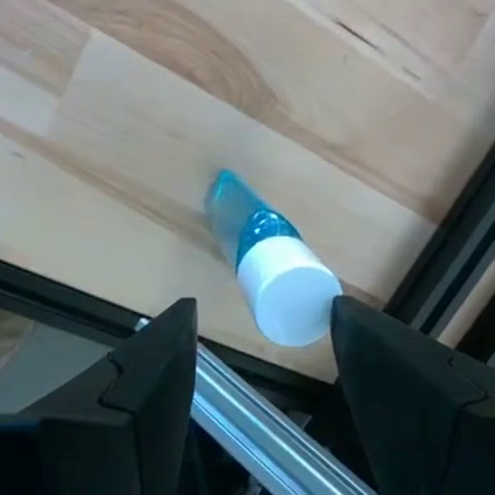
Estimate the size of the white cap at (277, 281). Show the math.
Physical size ~ 2.8 cm
Endpoints: (249, 252), (325, 332)
Size in the image = sqrt((325 - 249)**2 + (332 - 252)**2) = 110 px
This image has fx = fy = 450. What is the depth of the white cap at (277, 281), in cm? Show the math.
Distance = focal length * physical size / size in the image = 450 * 2.8 / 110 = 11.5 cm
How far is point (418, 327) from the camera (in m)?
0.228
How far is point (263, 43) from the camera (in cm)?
17.8
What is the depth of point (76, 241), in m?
0.193
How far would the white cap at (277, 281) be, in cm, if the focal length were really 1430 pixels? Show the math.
Distance = focal length * physical size / size in the image = 1430 * 2.8 / 110 = 36.4 cm
